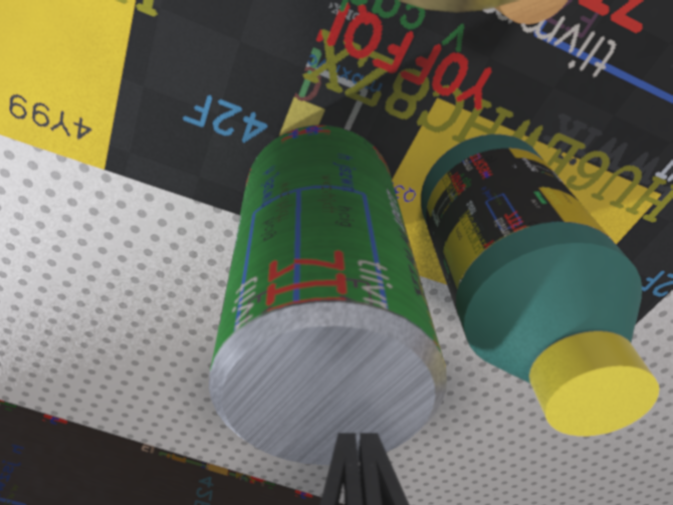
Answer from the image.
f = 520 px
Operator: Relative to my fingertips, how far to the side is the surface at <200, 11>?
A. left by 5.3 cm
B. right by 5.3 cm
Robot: A. left by 5.3 cm
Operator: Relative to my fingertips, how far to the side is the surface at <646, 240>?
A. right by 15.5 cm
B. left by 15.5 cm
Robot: A. right by 15.5 cm
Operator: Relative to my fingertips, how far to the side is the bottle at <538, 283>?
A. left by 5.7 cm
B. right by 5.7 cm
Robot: B. right by 5.7 cm
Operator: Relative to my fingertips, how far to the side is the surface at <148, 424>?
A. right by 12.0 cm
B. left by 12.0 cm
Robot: B. left by 12.0 cm
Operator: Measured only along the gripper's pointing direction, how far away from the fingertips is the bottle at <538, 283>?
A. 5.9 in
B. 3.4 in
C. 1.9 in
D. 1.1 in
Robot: C. 1.9 in
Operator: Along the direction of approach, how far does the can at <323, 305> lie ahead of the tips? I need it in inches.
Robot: 0.8 in.
